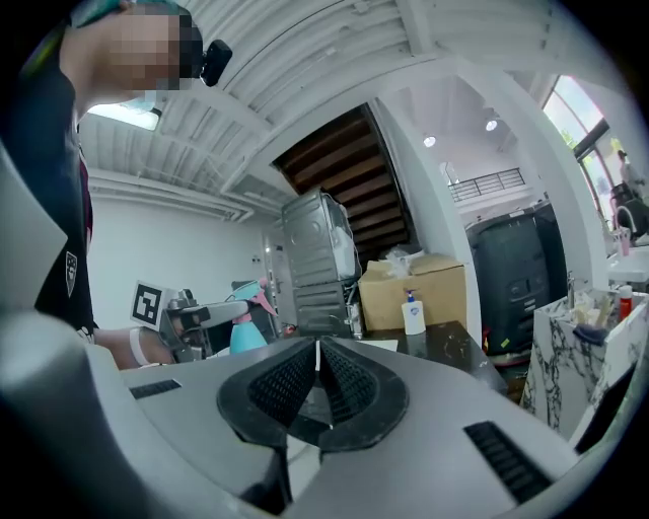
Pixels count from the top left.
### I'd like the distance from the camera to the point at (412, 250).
147.9 cm

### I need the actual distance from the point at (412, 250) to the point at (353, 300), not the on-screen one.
86.4 cm

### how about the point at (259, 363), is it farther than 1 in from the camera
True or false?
true

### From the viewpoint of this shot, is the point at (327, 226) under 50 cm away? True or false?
false

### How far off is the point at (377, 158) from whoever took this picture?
160.0 cm

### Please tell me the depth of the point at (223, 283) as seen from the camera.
211.5 cm

